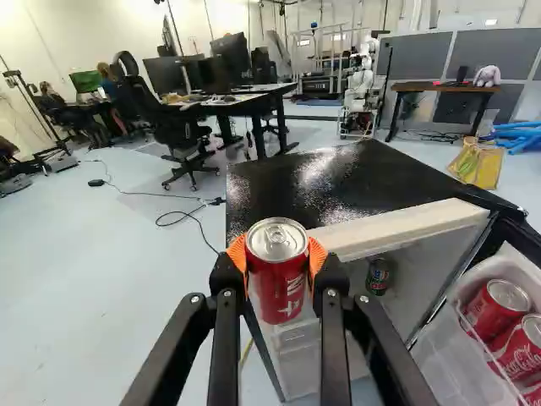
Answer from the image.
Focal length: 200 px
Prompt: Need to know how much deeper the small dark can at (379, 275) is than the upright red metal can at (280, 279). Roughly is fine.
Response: 41 centimeters

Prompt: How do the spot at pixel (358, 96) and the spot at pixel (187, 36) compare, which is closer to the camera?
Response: the spot at pixel (358, 96)

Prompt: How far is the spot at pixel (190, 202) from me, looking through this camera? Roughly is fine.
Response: 194 centimeters

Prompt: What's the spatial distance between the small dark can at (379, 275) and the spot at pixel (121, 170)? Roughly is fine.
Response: 348 centimeters

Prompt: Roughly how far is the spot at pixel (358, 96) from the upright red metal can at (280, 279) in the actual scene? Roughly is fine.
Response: 313 centimeters

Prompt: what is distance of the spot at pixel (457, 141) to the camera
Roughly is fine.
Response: 259 centimeters

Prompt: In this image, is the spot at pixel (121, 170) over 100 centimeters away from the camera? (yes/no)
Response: yes

